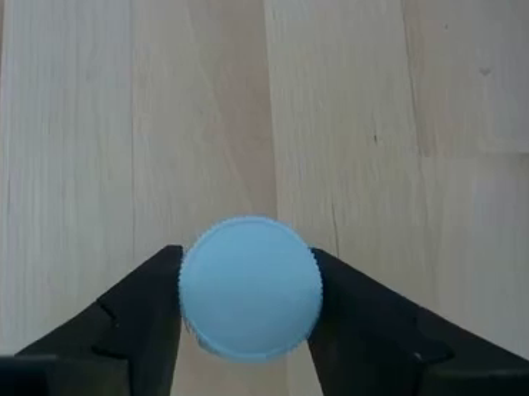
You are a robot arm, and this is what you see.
Q: Check whether the white cap sits less than 3.7 centimeters away from the jaw tips. Answer yes or no.
A: yes
